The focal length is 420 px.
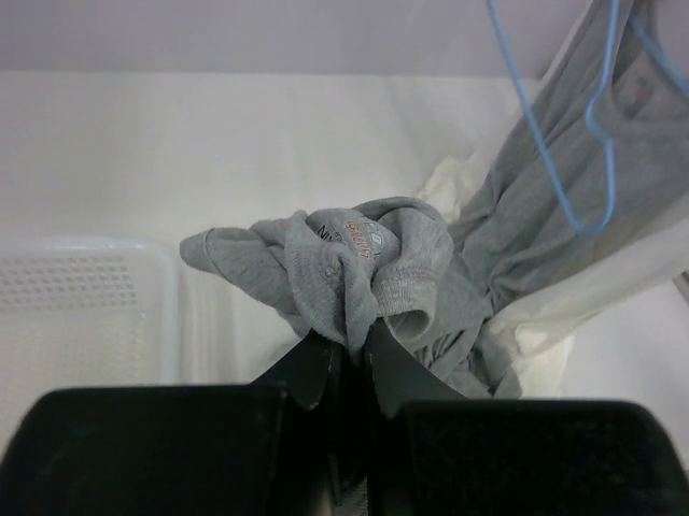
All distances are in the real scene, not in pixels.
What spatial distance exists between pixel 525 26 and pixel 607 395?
618mm

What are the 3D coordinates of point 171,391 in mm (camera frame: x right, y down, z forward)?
(-15, 11, 34)

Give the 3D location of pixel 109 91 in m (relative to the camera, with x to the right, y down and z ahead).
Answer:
(-0.350, -0.243, 0.605)

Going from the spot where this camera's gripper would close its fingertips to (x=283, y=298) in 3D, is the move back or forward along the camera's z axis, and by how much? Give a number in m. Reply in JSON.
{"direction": "back", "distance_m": 0.026}

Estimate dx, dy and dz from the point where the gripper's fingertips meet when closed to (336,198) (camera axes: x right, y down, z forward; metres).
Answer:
(-0.020, -0.105, 0.450)

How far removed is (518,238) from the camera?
51.0 centimetres

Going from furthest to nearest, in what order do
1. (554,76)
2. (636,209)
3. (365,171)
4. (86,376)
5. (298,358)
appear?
(365,171) > (554,76) > (86,376) > (636,209) > (298,358)

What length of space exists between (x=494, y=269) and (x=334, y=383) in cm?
46.9

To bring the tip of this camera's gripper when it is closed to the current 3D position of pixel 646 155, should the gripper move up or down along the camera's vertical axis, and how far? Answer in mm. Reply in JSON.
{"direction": "up", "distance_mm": 111}

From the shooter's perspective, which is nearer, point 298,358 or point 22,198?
point 298,358

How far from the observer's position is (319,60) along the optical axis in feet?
2.28

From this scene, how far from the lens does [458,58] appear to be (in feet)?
2.50

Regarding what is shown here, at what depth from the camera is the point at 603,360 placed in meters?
0.56

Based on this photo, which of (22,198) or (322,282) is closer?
(322,282)

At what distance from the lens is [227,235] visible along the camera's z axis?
0.441 feet

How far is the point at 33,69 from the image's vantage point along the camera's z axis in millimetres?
593

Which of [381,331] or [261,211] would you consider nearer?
[381,331]

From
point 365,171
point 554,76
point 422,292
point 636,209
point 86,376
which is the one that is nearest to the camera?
point 422,292

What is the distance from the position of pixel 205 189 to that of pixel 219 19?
0.820 ft

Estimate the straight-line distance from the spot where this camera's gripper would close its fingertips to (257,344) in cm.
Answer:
35.4

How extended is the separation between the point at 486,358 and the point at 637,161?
24.8 cm

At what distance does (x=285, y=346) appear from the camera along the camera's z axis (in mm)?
483

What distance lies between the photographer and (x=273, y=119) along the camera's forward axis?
2.121ft

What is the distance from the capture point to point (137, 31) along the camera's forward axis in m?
0.58

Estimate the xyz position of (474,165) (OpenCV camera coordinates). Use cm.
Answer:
(18.8, -14.2, 63.7)

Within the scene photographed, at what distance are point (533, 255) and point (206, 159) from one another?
0.44m

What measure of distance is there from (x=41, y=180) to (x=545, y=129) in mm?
621
